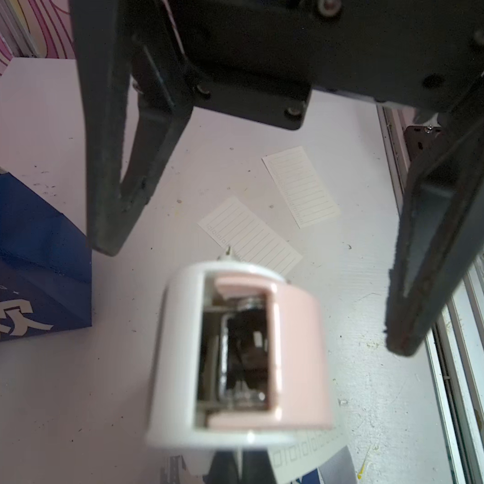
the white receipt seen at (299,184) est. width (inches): 2.6
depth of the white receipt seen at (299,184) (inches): 18.3
